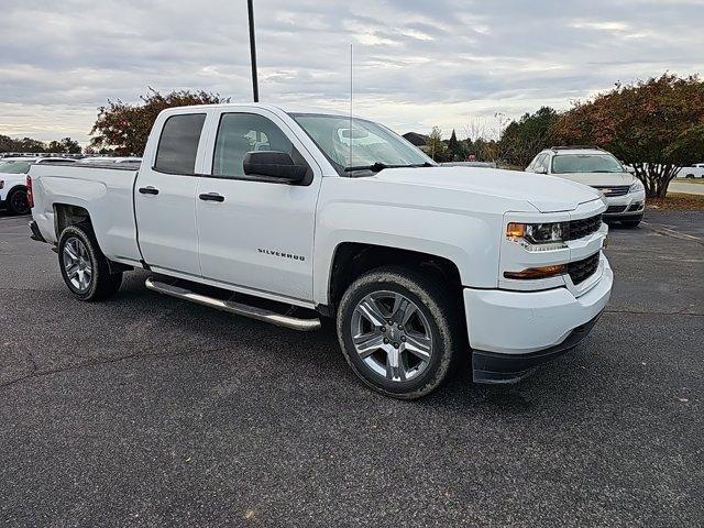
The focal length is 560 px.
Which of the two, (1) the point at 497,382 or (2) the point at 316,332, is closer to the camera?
(1) the point at 497,382

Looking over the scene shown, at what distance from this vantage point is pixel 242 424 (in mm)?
3309

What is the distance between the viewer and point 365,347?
146 inches

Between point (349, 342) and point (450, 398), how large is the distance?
2.48 feet

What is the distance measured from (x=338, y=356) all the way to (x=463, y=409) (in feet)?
4.02

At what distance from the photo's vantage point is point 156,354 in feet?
14.5

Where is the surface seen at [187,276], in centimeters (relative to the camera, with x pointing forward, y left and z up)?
(480, 142, -11)

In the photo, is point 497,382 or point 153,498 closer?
point 153,498

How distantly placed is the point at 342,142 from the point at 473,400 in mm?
2109

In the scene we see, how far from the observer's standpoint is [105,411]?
3.46 meters

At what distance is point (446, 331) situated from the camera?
10.9ft

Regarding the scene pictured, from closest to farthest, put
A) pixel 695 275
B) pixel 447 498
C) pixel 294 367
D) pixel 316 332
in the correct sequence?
pixel 447 498 < pixel 294 367 < pixel 316 332 < pixel 695 275

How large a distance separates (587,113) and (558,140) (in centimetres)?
325

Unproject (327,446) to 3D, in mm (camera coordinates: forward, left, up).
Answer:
(3070, 136, -1003)

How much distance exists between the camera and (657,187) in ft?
59.4

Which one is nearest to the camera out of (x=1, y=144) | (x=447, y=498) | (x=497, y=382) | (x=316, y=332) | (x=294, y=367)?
(x=447, y=498)

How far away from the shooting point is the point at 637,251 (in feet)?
30.0

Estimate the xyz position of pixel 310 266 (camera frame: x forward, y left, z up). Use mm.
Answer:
(3850, 285, -19)

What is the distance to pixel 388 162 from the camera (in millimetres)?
4336

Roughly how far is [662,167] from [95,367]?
59.3 feet

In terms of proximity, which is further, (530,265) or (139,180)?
(139,180)

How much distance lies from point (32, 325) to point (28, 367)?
1187mm

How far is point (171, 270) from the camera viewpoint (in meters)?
4.92
